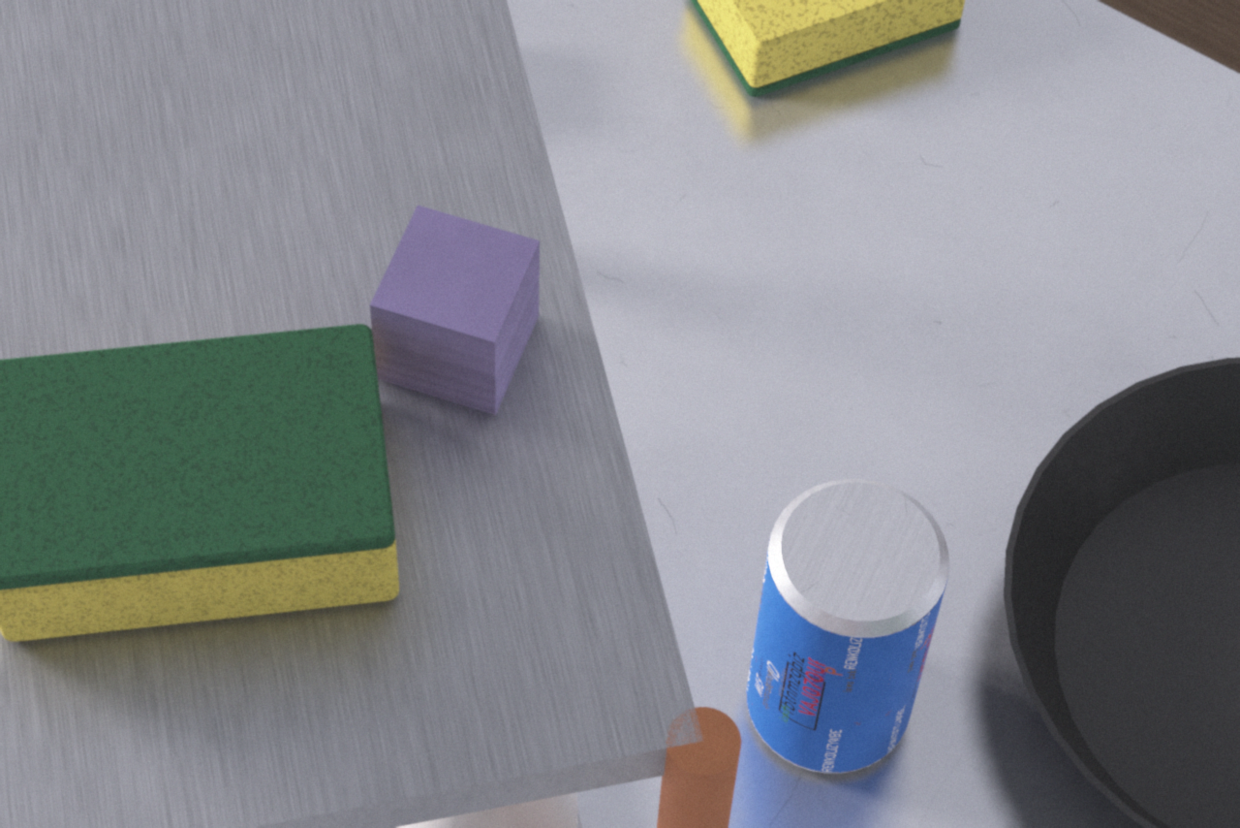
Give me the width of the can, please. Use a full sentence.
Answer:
The breadth of the can is about 2.5 inches.
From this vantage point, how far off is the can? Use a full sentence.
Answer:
The distance between the lens and the can is 38.0 inches.
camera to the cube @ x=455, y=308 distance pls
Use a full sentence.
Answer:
Along the camera's viewing axis, the cube @ x=455, y=308 is 28.8 inches out.
